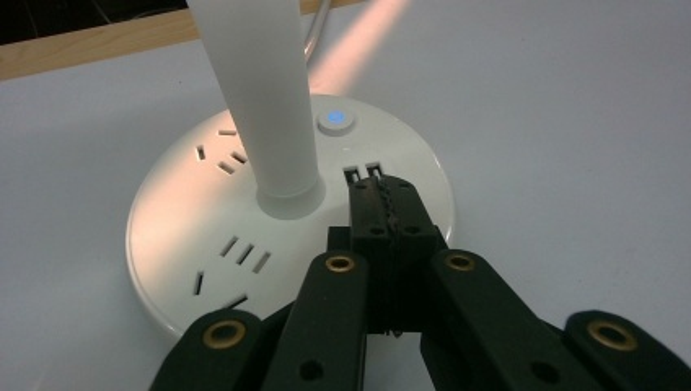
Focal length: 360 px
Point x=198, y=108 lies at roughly 0.200 m from the camera.
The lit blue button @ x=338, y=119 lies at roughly 0.147 m from the camera.
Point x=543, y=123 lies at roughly 0.189 m from the camera.
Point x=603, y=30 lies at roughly 0.243 m from the camera.
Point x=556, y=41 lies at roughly 0.236 m from the camera.
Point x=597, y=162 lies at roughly 0.172 m from the camera.
